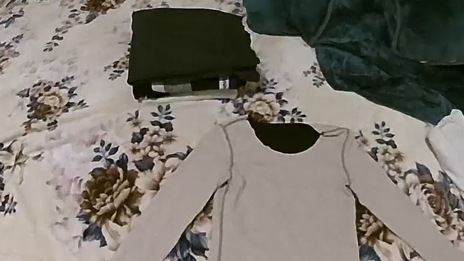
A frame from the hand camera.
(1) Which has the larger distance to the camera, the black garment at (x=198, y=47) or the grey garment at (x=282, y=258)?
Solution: I'd go with the black garment.
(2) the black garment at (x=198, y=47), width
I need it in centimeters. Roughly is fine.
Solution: Something like 28 cm.
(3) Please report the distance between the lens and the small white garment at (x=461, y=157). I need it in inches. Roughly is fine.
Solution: Approximately 32 in.
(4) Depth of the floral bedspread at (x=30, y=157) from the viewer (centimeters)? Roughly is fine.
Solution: Somewhere near 82 cm.
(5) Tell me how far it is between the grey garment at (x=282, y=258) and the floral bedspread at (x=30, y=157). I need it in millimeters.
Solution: Best guess: 628 mm.
